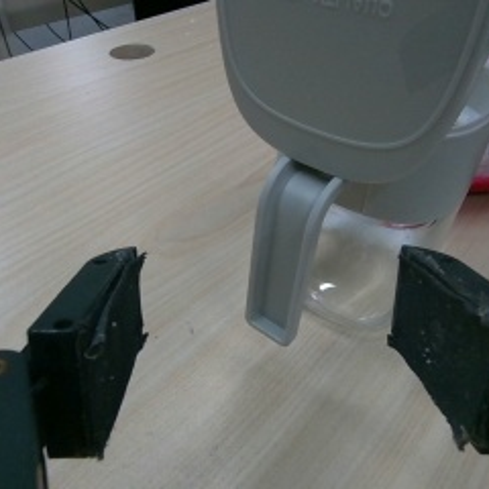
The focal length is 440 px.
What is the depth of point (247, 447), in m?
0.167
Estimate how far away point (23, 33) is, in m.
1.507
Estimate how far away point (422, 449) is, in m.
0.166
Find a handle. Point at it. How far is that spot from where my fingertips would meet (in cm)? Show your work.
Where the fingertips would meet: pixel (272, 273), depth: about 11.4 cm
Handle: pixel (292, 253), depth: about 14.6 cm
Ahead = object depth - fingertip depth = 14.6 - 11.4 = 3.2 cm
Right of the fingertips: about 1.0 cm
Down from the fingertips: about -0.5 cm
Distance = sqrt(ahead^2 + right^2 + down^2) = sqrt(3.2^2 + 1.0^2 + (-0.5)^2) = 3.4 cm
